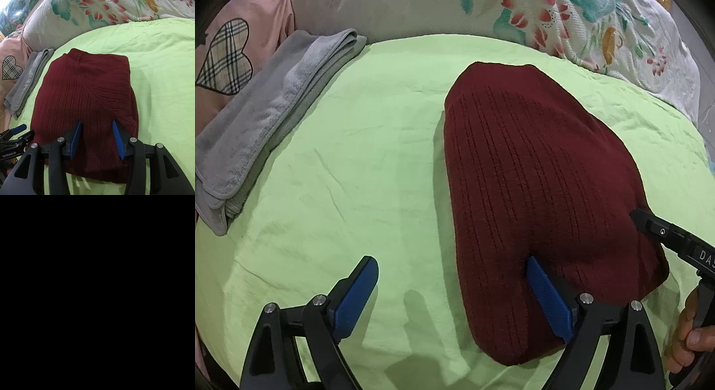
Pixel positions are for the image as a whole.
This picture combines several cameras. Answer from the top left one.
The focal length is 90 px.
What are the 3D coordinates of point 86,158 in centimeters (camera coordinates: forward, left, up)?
(9.6, 1.3, -7.6)

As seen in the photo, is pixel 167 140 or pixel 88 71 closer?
pixel 167 140

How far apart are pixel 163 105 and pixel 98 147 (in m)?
0.113

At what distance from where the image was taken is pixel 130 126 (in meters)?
0.103

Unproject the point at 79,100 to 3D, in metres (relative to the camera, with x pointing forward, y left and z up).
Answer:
(0.128, 0.025, -0.004)

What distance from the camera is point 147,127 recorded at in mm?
116

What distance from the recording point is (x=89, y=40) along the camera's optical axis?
1.106 feet

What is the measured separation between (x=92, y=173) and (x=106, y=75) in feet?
0.473

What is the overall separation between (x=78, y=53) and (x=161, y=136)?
23.2cm

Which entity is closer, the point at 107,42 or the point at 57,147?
the point at 57,147

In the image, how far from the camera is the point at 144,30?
0.727 ft

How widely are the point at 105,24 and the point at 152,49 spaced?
0.274 meters

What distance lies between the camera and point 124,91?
12.3 cm

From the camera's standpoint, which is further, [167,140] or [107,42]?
[107,42]

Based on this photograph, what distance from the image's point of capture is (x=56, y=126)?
11.7cm

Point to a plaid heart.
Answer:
(8,70)

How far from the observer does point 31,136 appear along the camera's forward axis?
0.137 meters

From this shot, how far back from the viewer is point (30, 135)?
0.444 feet

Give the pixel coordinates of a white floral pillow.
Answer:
[75,19]
